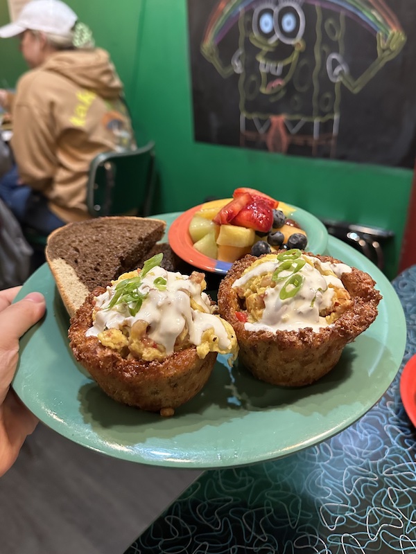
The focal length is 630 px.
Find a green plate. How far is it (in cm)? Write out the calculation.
Position in the image: (221, 402)
Edges: (24, 402), (393, 377)
Apparent span = √((393 - 24)² + (402 - 377)²) = 370 px
True span ≈ 22.5 cm
Distance from the camera = focal length × true span / apparent span = 630 × 22.5 / 370 = 38.3 cm
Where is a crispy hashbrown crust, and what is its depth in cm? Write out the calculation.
Position in the image: (301, 343)
Edges: (238, 343), (376, 316)
Apparent span = √((376 - 238)² + (343 - 316)²) = 141 px
True span ≈ 8.7 cm
Distance from the camera = focal length × true span / apparent span = 630 × 8.7 / 141 = 38.9 cm
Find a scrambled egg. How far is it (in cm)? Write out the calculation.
Position in the image: (175, 311)
Edges: (93, 314), (229, 324)
Apparent span = √((229 - 93)² + (324 - 314)²) = 136 px
True span ≈ 8.0 cm
Distance from the camera = focal length × true span / apparent span = 630 × 8.0 / 136 = 37.1 cm
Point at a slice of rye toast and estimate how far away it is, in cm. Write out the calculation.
Position in the image: (100, 253)
Edges: (52, 273), (164, 226)
Apparent span = √((164 - 52)² + (273 - 226)²) = 121 px
True span ≈ 10.1 cm
Distance from the camera = focal length × true span / apparent span = 630 × 10.1 / 121 = 52.6 cm
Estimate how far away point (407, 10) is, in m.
0.711
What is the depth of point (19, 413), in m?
0.464
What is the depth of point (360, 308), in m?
0.393
